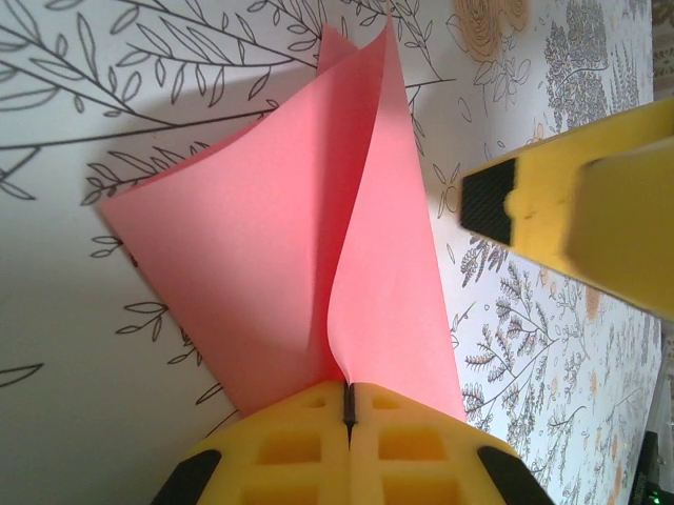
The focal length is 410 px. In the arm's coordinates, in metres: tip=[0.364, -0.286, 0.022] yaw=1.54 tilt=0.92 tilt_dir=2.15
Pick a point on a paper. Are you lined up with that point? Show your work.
Paper: pixel (284, 242)
Spot straight below the gripper: (328, 396)
Offset right in the picture ≈ -0.016 m
Offset up in the picture ≈ 0.037 m
Picture right, in the arm's axes = (cos(yaw), sin(yaw)) = (cos(1.54), sin(1.54)) = (0.031, 1.000)
Picture up, in the arm's axes = (-sin(yaw), cos(yaw)) = (-1.000, 0.031)
Move = offset right × picture right + offset up × picture up = -0.016 × (0.031, 1.000) + 0.037 × (-1.000, 0.031) = (-0.037, -0.015) m
Target = tip + move = (0.364, -0.286) + (-0.037, -0.015) = (0.327, -0.301) m
Length of the move = √((-0.037)² + (-0.015)²) = 0.040 m
Lined up (within 0.02 m)? 0.040 ≥ 0.02, so no
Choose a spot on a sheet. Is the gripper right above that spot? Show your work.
Sheet: pixel (118, 89)
Spot straight below the gripper: (328, 396)
Offset right in the picture ≈ -0.047 m
Offset up in the picture ≈ 0.060 m
Picture right, in the arm's axes = (cos(yaw), sin(yaw)) = (cos(1.54), sin(1.54)) = (0.031, 1.000)
Picture up, in the arm's axes = (-sin(yaw), cos(yaw)) = (-1.000, 0.031)
Move = offset right × picture right + offset up × picture up = -0.047 × (0.031, 1.000) + 0.060 × (-1.000, 0.031) = (-0.061, -0.045) m
Target = tip + move = (0.364, -0.286) + (-0.061, -0.045) = (0.303, -0.331) m
Length of the move = √((-0.061)² + (-0.045)²) = 0.076 m
Lined up (within 0.02 m)? 0.076 ≥ 0.02, so no
